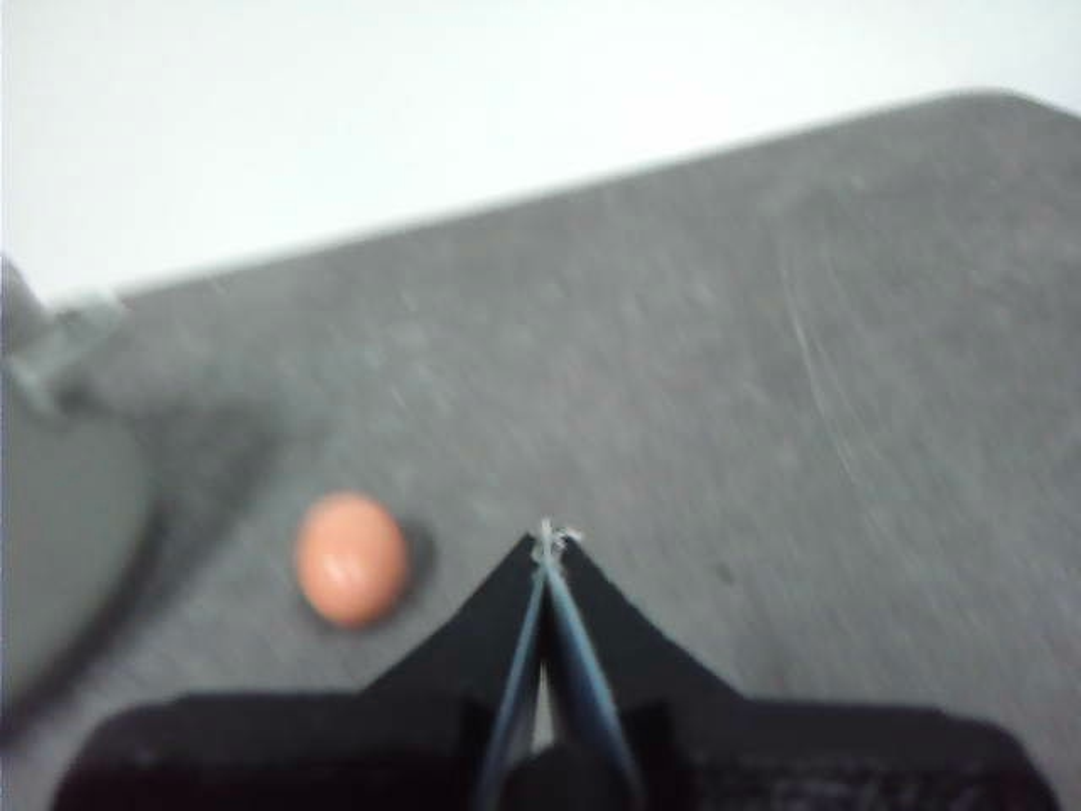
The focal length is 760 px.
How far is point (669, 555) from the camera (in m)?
0.310
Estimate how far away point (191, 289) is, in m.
0.732
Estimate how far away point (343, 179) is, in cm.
72.1
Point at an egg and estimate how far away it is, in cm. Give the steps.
Pixel: (352, 560)
Opposite edges: (354, 492), (354, 629)
Apparent size = 629 - 492 = 137 px
Real size ≈ 5.9 cm
Distance from the camera = focal length × real size / apparent size = 760 × 5.9 / 137 = 32.7 cm
